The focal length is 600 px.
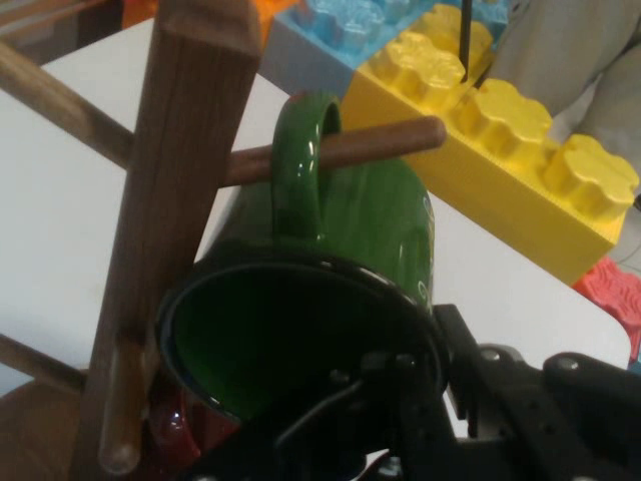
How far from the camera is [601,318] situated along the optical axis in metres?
0.60

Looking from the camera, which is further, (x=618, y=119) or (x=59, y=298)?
(x=618, y=119)

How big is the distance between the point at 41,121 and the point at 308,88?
0.54m

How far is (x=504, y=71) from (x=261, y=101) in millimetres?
600

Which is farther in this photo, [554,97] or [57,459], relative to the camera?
[554,97]

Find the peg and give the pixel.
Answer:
(371, 145)

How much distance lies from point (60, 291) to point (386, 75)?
0.64m

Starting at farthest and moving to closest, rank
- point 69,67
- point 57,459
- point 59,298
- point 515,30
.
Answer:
point 515,30 → point 69,67 → point 59,298 → point 57,459

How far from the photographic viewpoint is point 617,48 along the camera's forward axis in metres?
0.96

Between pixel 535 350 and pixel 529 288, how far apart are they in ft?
0.24

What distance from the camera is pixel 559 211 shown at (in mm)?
884

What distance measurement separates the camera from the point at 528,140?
34.85 inches

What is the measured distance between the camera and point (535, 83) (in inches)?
41.32

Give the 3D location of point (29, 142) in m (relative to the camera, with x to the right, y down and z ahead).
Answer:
(-0.235, -0.078, 0.494)

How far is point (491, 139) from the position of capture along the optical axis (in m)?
0.90

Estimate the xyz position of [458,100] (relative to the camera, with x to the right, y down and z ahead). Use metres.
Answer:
(0.216, -0.220, 0.963)

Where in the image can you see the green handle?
(300,160)

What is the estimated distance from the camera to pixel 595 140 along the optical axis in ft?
3.12

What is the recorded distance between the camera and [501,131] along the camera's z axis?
0.89 metres
